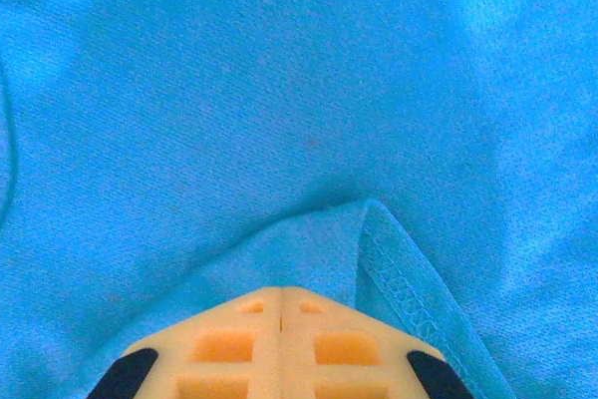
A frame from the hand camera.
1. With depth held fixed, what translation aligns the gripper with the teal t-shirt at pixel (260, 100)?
7mm to the left and 40mm up in the end effector's frame.
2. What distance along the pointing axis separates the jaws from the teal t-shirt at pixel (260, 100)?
About 40mm along the axis.
